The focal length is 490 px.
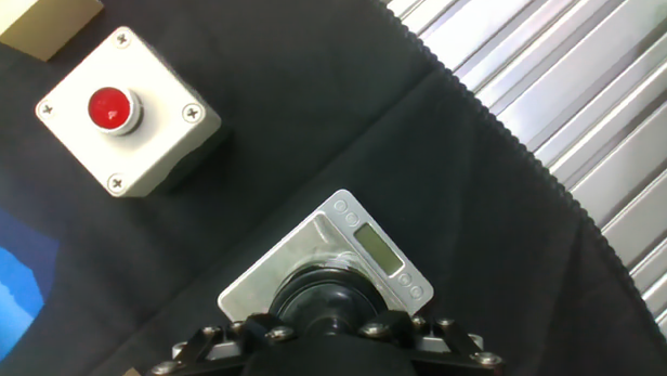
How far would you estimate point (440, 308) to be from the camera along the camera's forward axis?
1.218 ft

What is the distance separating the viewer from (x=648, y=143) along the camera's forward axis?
378mm

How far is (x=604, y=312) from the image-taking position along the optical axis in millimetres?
370

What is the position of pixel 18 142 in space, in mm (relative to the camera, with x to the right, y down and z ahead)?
(-237, -34, 371)

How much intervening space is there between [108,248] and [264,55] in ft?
0.613

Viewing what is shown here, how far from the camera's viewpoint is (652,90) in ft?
1.242

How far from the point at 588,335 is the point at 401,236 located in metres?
0.159

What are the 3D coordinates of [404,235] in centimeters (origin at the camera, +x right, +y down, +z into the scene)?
(5.4, 3.6, 37.2)

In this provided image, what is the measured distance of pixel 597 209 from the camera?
1.235 ft

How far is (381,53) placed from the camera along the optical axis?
0.375 meters

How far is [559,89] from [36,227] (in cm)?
41.1

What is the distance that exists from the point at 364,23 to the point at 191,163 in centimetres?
16.8

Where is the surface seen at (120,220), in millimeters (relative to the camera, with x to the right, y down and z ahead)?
(-160, 24, 371)

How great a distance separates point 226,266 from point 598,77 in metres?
0.320

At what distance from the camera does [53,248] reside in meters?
0.370

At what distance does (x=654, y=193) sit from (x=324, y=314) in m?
0.306

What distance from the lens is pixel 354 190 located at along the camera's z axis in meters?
0.373

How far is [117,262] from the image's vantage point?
37.0cm
